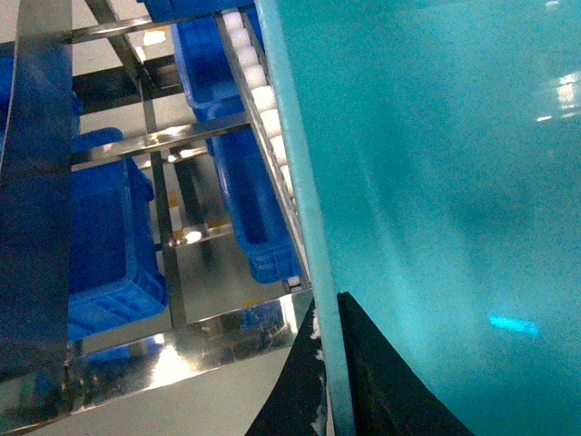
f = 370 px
Give me the depth of the spot at (130, 274). (in inches) Format: JSON Answer: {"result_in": 21.5}
Estimate the distance between the camera and the spot at (182, 14). (in inches) Format: JSON Answer: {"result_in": 17.9}
Camera distance of the spot at (155, 291)? (in inches) Format: JSON Answer: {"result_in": 25.0}
Given the spot at (480, 188) and the spot at (279, 268), return the one farther from the camera. Format: JSON Answer: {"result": "spot at (279, 268)"}
How far does the spot at (513, 150) lie from the point of view of this shot? (in inches) Format: JSON Answer: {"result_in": 7.1}
